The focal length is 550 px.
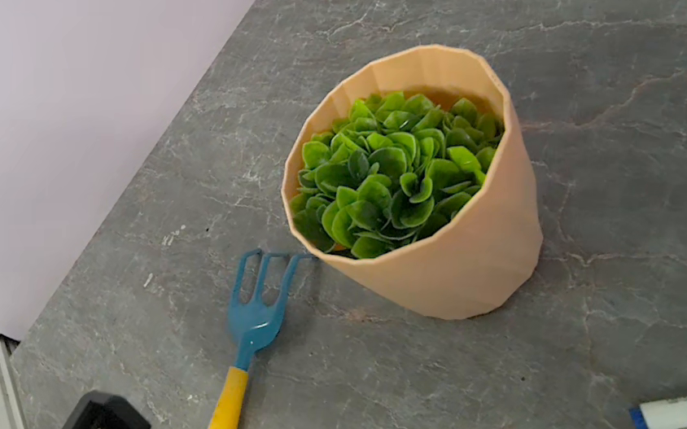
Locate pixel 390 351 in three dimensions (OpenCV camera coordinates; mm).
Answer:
(29, 91, 410)

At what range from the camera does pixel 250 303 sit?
47.0 cm

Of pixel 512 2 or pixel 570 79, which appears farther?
pixel 512 2

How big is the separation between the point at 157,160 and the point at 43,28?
20.6cm

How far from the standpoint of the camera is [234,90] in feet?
2.189

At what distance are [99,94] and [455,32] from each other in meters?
0.434

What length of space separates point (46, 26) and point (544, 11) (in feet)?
1.717

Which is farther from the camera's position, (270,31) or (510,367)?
(270,31)

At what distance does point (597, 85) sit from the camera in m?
0.433

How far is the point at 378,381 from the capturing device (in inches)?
15.89

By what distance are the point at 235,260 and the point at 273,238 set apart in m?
0.045

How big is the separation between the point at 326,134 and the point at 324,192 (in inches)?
1.82

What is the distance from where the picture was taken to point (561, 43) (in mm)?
463

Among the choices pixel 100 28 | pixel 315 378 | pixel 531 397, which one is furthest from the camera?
pixel 100 28

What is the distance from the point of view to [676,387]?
33.0 centimetres

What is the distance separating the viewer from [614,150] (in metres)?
0.405

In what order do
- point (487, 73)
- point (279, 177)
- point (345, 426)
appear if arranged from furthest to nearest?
1. point (279, 177)
2. point (345, 426)
3. point (487, 73)

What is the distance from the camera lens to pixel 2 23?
57.0 cm

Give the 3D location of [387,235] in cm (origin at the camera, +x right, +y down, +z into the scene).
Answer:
(2.1, 1.1, 31.2)

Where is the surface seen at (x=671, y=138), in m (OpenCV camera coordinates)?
(0.187, -0.042, 0.391)

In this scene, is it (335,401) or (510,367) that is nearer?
(510,367)

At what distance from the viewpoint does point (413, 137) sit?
0.328m

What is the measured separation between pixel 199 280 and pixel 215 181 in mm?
118
